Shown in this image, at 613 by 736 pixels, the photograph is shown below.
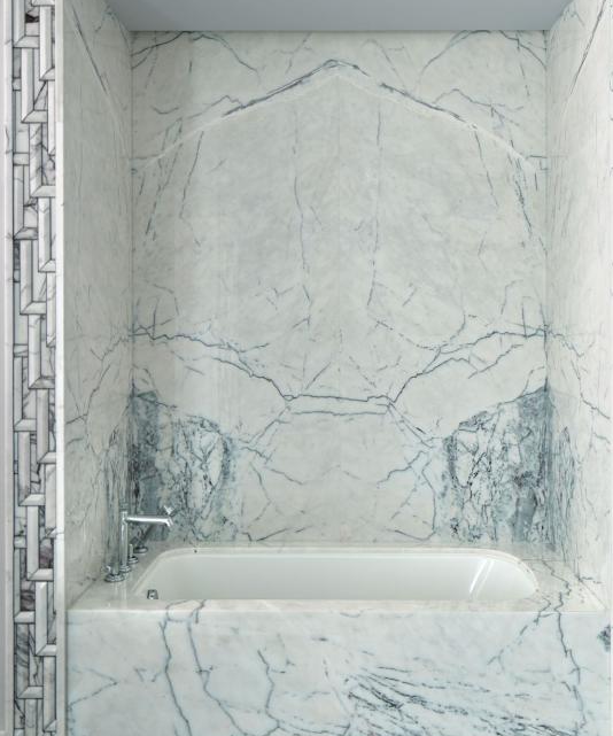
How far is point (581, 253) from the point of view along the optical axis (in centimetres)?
320

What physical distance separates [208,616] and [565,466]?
51.6 inches

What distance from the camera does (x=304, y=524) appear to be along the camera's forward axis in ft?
12.4

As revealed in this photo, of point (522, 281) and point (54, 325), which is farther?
point (522, 281)

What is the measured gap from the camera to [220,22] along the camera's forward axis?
350 centimetres

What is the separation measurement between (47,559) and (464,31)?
2260 mm

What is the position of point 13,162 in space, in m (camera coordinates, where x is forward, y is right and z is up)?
(2.88, -0.82, 0.58)

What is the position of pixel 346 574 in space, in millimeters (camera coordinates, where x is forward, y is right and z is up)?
(3581, 134, -690)

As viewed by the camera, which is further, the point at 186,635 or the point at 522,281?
the point at 522,281

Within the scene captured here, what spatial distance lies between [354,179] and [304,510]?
120cm

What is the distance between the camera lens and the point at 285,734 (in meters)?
2.97

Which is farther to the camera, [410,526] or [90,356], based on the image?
[410,526]

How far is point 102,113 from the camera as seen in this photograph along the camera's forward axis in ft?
10.8

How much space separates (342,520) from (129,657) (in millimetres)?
1068

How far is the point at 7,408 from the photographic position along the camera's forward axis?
293 centimetres

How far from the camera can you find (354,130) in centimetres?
368

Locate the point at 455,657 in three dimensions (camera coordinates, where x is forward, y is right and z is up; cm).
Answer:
(293, 41, -79)

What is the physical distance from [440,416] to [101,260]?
4.35ft

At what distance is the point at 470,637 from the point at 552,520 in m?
0.89

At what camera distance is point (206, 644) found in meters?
2.94

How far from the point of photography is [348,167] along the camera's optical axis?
3.69 metres
